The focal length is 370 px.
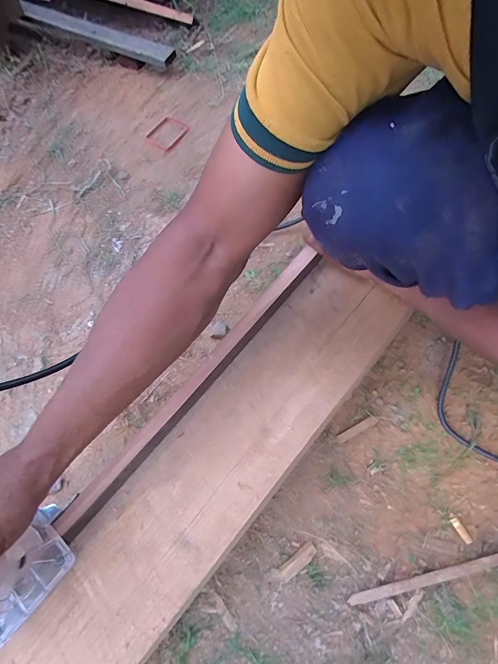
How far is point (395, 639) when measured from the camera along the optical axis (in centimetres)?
40.5

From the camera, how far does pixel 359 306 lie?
1.556 ft

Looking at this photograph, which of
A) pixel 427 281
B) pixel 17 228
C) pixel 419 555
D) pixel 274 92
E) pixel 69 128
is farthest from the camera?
pixel 69 128

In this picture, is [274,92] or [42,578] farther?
[42,578]

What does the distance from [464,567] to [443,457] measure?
119 millimetres

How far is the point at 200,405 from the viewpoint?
43.9 cm

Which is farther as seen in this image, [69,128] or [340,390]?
[69,128]

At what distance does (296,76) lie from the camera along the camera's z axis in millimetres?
234

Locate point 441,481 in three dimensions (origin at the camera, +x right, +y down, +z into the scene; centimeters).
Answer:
(24.1, 18.7, 46.4)

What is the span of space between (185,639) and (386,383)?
0.391 m

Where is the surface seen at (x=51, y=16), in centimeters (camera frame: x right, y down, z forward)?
(-44.2, -70.6, 83.0)

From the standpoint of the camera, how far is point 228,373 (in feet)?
1.488

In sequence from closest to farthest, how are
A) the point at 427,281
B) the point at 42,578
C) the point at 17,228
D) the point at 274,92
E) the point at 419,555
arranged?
1. the point at 274,92
2. the point at 427,281
3. the point at 42,578
4. the point at 419,555
5. the point at 17,228

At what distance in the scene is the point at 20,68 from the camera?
81.6 centimetres

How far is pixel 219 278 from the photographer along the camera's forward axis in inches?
13.27

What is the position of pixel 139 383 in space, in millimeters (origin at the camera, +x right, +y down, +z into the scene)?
(-98, 46, 333)

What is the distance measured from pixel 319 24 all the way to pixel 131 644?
50.9 cm

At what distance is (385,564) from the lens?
43.2 cm

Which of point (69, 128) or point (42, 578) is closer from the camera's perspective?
point (42, 578)

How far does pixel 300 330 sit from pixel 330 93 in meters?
0.271

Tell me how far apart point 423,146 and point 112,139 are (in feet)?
2.244

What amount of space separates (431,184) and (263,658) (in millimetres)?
486

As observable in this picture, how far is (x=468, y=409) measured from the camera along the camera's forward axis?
1.625ft
